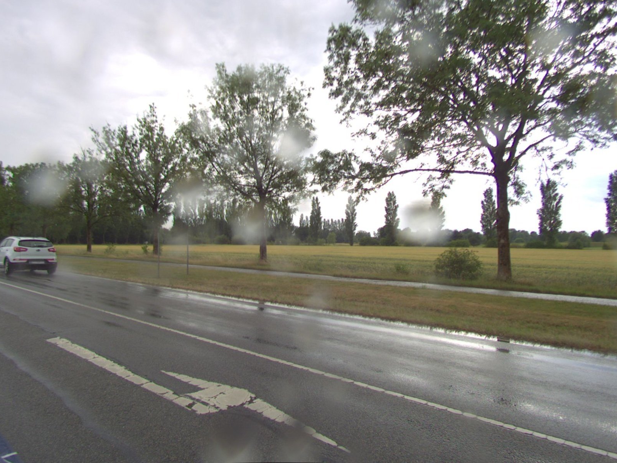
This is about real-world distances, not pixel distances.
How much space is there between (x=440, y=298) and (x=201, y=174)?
1836cm

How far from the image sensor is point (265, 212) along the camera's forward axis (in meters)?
25.4

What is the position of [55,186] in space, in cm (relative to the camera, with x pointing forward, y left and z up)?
(3644, 2501, 436)

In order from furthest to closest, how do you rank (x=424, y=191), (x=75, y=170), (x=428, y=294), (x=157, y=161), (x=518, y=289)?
(x=75, y=170) → (x=157, y=161) → (x=424, y=191) → (x=518, y=289) → (x=428, y=294)

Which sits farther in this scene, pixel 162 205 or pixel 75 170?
pixel 75 170

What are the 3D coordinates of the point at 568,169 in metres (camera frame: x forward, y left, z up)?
(18.17, -11.67, 2.73)

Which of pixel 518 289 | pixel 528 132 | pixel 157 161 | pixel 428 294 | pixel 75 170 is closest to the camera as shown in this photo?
pixel 428 294

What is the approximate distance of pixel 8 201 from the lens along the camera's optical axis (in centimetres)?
4994

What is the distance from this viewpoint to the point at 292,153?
849 inches

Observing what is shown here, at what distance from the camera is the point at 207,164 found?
25411 mm

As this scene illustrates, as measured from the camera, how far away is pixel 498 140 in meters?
15.9

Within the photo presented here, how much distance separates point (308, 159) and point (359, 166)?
6597mm

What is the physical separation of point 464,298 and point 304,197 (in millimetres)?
14946

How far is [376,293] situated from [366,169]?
6988 mm

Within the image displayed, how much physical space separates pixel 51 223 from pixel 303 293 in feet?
174

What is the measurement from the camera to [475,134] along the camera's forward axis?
1027cm

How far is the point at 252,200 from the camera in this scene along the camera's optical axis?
23428mm

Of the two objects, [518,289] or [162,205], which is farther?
[162,205]

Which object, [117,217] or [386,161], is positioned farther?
[117,217]

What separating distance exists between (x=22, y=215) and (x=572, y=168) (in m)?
58.6

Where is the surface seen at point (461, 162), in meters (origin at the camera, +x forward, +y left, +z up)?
(16.19, -6.23, 2.75)

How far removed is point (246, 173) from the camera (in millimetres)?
24817

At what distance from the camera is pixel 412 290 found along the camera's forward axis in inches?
485
